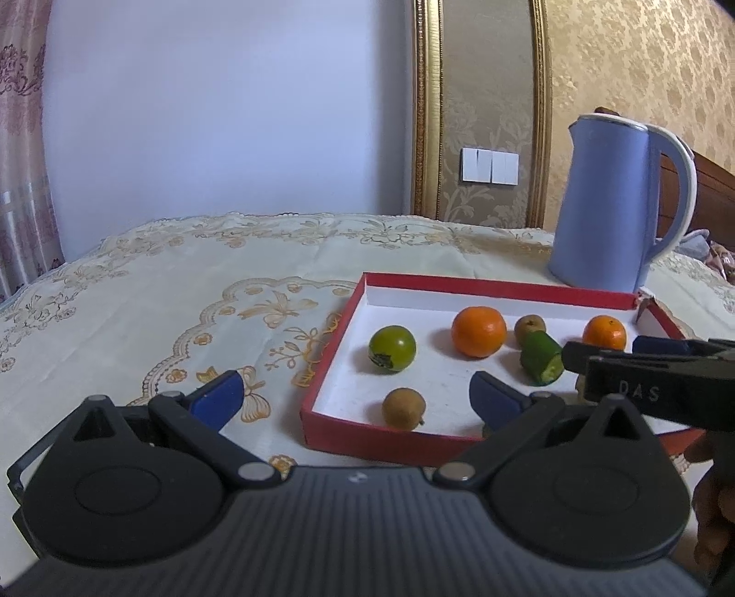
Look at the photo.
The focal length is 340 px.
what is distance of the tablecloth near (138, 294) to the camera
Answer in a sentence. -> From where the picture was taken, the tablecloth near (138, 294) is about 36.9 cm away.
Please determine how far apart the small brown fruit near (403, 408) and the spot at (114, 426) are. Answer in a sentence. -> A string stretched from the small brown fruit near (403, 408) to the spot at (114, 426) would measure 15.6 cm.
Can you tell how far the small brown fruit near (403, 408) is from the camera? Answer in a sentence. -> The camera is separated from the small brown fruit near (403, 408) by 18.9 cm.
